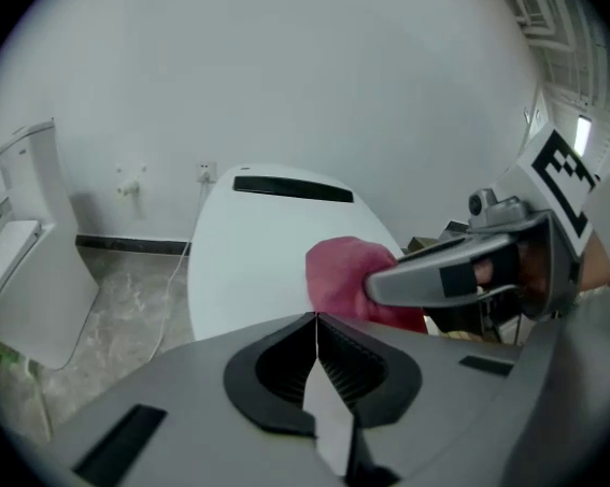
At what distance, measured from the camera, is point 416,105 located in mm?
498

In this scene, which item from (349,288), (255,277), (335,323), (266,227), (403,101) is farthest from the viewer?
(403,101)

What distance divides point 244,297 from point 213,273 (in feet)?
0.171

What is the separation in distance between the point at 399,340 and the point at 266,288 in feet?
0.526

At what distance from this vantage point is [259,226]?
0.868 feet

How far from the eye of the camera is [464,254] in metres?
0.069

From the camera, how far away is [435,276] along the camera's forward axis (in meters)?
0.080

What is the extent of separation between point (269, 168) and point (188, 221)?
0.511 metres

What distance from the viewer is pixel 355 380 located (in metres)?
0.067

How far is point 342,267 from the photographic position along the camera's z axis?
12.9 cm

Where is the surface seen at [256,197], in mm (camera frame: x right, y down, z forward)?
(-100, -94, 318)

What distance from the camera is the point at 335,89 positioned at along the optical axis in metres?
0.448

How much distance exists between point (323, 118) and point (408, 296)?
25.84 inches

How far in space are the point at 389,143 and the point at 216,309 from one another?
0.842 metres

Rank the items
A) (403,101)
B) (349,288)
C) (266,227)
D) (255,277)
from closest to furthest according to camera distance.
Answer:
(349,288), (255,277), (266,227), (403,101)

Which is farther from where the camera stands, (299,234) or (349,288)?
(299,234)

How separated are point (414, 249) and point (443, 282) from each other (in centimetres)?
121.8

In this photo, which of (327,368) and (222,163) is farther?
(222,163)

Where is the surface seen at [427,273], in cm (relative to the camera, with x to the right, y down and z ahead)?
(7.4, 1.9, 8.3)

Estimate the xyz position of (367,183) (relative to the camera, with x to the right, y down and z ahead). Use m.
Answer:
(0.301, -0.292, 0.721)

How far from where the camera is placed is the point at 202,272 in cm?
18.8

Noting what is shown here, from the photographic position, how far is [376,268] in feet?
0.401

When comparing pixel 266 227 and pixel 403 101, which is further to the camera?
pixel 403 101
